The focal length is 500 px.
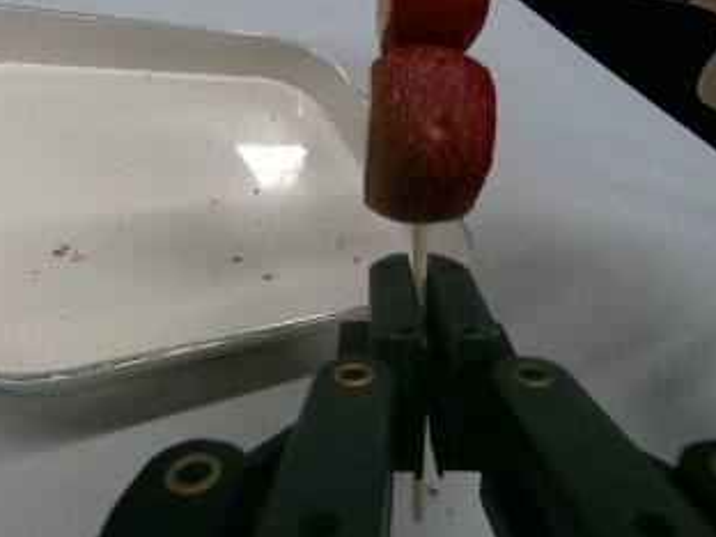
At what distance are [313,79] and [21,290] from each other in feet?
0.498

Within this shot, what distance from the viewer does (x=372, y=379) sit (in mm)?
68

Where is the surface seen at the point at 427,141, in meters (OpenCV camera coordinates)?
(0.011, -0.019, 0.076)

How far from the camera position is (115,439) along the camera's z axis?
10.7 centimetres

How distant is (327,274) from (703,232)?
23.3 cm

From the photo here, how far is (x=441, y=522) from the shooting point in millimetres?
116

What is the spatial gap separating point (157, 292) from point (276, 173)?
69 mm

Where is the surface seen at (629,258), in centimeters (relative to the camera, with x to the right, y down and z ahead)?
(12.7, -0.5, 22.9)

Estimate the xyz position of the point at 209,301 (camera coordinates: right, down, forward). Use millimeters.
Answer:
(-40, 9, 136)

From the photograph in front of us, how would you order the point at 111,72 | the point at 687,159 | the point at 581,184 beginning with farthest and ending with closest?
1. the point at 687,159
2. the point at 581,184
3. the point at 111,72

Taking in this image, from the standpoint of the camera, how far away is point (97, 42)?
0.187 meters

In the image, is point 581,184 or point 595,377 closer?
point 595,377

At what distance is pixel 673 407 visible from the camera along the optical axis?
17.0cm

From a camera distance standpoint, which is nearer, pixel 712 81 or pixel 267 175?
pixel 712 81

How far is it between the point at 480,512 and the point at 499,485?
0.062 m

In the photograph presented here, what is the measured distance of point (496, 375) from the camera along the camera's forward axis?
0.224 feet

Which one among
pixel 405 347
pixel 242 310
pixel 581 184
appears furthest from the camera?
pixel 581 184

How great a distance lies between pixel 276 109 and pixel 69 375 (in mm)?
148

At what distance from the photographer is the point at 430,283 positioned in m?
0.092

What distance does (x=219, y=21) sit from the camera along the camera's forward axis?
25.8 centimetres

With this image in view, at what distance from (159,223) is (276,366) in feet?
0.185

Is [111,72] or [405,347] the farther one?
[111,72]

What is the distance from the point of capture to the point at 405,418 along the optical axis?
77 millimetres
